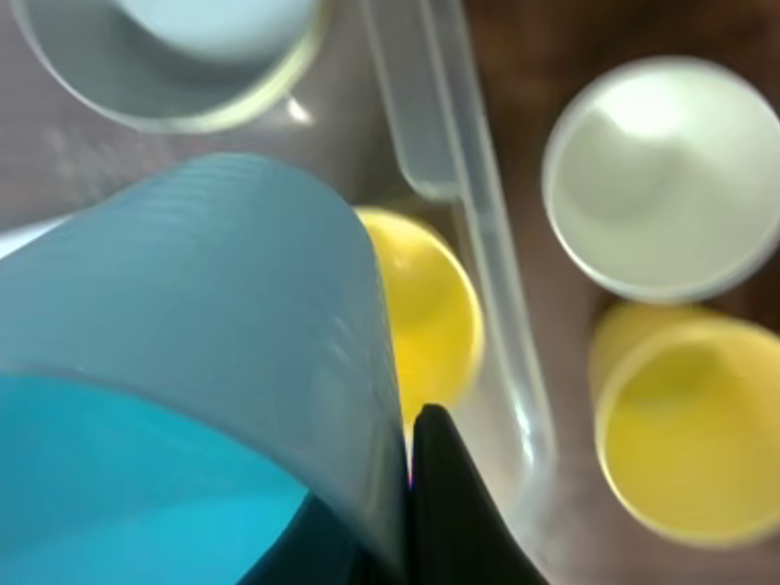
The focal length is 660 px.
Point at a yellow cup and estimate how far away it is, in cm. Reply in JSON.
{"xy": [713, 429], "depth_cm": 28.4}
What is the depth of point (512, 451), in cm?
32.0
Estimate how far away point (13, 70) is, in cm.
32.9
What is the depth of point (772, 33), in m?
0.28
